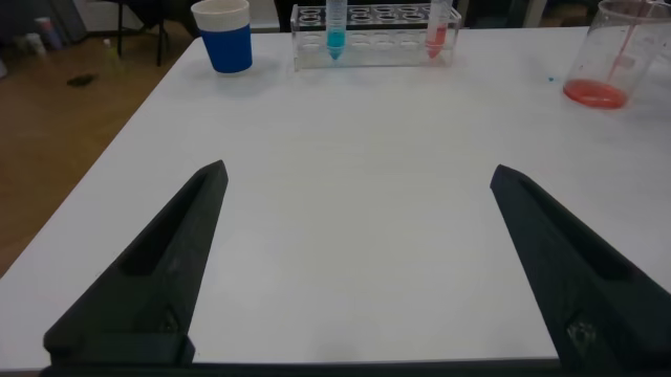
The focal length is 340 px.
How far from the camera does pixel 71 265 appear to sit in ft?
0.868

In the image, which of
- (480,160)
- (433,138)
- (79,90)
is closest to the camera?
(480,160)

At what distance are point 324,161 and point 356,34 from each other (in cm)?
27.5

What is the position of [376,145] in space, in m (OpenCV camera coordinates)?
(0.052, -0.046, 0.372)

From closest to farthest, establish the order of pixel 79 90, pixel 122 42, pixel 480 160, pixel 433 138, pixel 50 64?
pixel 480 160
pixel 433 138
pixel 79 90
pixel 50 64
pixel 122 42

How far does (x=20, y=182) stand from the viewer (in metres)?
1.422

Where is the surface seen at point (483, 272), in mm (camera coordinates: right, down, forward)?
(116, 64, 253)

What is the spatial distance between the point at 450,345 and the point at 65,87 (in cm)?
262.3

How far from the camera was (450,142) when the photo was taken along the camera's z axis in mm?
373

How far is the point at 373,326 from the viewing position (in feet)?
0.740

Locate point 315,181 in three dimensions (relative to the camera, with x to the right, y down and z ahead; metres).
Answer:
(-0.014, -0.006, 0.330)

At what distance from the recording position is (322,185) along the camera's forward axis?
32.6cm

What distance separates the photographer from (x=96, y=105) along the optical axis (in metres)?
1.897

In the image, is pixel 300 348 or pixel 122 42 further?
pixel 122 42

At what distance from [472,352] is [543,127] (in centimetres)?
29.6

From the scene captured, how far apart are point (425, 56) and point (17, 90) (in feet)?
8.512

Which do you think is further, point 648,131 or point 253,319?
point 648,131

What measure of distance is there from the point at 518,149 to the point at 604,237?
0.121m

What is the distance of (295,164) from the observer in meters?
0.350

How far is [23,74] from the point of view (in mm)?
2212

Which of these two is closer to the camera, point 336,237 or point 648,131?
point 336,237

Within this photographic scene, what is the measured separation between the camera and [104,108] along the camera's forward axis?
186.6 centimetres

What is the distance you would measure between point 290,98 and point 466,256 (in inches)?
11.64
